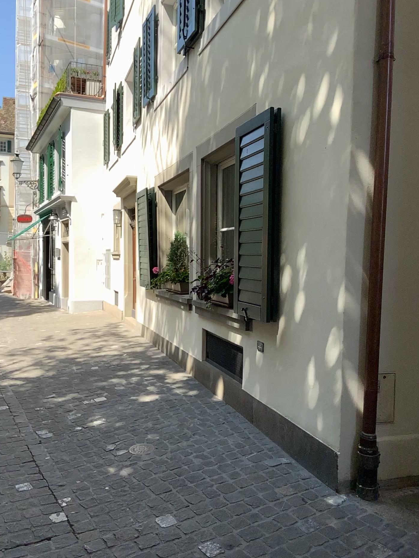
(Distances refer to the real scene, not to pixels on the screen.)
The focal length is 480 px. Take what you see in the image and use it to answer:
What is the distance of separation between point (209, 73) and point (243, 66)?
2.93ft

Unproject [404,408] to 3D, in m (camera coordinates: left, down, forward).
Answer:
(-1.16, 0.77, 2.85)

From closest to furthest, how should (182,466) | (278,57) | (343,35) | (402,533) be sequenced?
(402,533), (343,35), (182,466), (278,57)

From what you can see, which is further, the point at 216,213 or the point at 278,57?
the point at 216,213

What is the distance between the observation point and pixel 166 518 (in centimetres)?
257

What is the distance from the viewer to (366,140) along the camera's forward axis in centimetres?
267

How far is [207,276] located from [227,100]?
1.66m

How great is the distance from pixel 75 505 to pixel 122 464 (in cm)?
52

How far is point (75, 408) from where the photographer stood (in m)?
4.36

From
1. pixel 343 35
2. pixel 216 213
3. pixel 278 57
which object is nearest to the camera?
pixel 343 35

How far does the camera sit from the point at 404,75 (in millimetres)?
2721

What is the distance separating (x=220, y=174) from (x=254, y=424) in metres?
2.37

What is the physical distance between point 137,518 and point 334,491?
1.13 metres

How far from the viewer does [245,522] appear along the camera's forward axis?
2495 millimetres

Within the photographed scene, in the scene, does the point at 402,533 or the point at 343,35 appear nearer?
the point at 402,533

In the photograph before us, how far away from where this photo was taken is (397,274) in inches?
111

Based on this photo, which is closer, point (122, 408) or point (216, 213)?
point (122, 408)

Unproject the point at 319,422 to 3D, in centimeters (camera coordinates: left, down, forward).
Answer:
(-68, 89, 297)

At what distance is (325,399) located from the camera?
2934mm

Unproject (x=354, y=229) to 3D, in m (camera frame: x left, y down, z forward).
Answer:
(-0.82, -0.28, 2.71)

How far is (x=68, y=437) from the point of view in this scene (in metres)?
3.70

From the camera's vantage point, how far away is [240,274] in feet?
12.6

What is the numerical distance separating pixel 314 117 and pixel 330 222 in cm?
69
